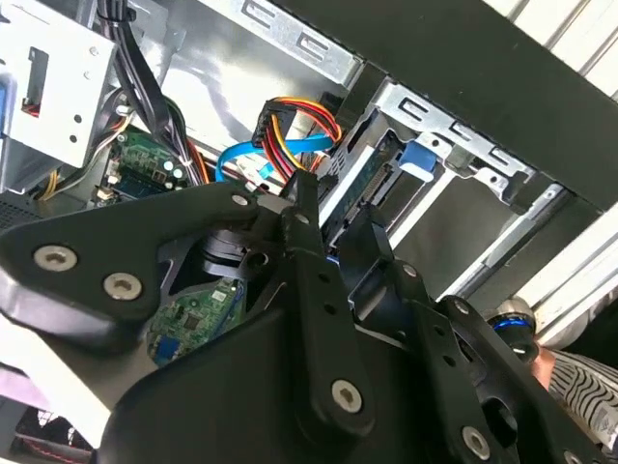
What is the distance between the camera and the spot at pixel <503, 23>? Give it in cm. Number only. Answer: 13.2
Determine the distance from the spot at pixel <582, 188> to the spot at pixel <446, 361>. Give it in cm. Number only. Answer: 13.0
Depth estimate for the spot at pixel <356, 408>, please. Give it in cm. Number only. Answer: 6.3
The spot at pixel <610, 375> closer than 110 centimetres to the lens? Answer: yes
